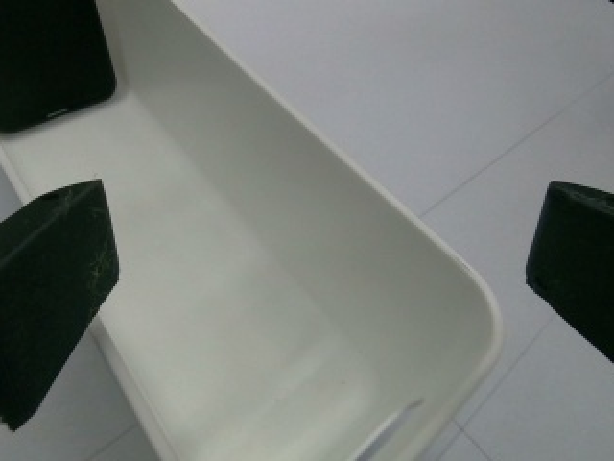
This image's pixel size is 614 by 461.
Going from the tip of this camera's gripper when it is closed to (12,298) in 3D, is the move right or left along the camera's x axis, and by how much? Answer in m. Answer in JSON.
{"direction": "left", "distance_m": 0.044}

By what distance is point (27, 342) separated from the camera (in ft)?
0.20

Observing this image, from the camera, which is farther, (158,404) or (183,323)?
(183,323)

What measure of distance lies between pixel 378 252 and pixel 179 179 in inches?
5.57

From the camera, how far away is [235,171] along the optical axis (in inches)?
8.26

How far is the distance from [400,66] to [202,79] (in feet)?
0.73

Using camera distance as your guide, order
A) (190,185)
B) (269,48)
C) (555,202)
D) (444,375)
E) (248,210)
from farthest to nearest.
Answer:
(269,48) > (190,185) > (248,210) > (444,375) > (555,202)

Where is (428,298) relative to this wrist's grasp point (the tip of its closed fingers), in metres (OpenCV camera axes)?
(0.040, 0.028, 0.035)

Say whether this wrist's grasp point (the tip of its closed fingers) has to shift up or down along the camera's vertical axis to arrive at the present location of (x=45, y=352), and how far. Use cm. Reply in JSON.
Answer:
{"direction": "down", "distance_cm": 2.4}

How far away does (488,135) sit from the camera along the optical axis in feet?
1.07

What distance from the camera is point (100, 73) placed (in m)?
0.25

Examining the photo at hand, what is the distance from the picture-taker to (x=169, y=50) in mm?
205

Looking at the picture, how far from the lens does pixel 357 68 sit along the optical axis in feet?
1.13

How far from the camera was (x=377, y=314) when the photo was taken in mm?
172

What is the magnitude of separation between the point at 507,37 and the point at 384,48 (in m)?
0.15

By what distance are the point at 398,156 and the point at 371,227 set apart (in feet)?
0.52

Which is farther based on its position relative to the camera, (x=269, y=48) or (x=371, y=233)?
(x=269, y=48)

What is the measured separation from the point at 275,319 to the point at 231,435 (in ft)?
0.18

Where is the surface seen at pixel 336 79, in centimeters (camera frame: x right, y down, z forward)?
(2.3, -12.0, 33.2)

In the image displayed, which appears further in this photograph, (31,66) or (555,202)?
(31,66)

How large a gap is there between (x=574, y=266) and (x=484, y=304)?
45 millimetres

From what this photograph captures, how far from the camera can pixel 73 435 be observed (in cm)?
16.4

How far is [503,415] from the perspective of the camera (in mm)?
202

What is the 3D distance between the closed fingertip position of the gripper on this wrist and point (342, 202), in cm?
5.0

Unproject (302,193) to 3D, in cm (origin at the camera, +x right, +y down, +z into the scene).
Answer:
(-0.2, -1.6, 17.3)

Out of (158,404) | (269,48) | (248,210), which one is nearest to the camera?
(158,404)

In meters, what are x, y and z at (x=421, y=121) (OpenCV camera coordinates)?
(0.087, -0.083, 0.320)
